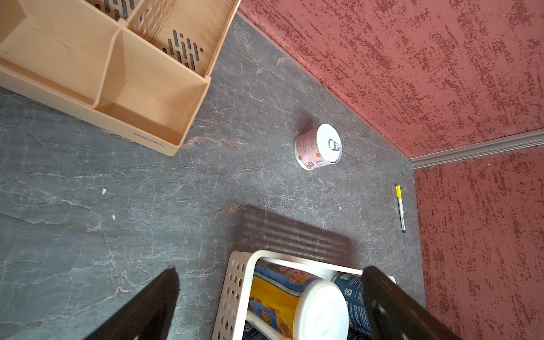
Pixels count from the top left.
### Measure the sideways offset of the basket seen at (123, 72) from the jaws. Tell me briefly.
Close to 165mm left.

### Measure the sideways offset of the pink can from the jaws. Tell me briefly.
Close to 89mm right.

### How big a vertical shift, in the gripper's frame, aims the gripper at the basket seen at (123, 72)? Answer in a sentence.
Move 81mm up.

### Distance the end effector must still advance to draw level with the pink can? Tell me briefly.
269mm or so.

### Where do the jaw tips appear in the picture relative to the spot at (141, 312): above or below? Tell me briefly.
The jaw tips appear above the spot at (141, 312) in the picture.

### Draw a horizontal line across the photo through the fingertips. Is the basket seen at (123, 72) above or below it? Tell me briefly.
In the photo, the basket seen at (123, 72) is above the fingertips.

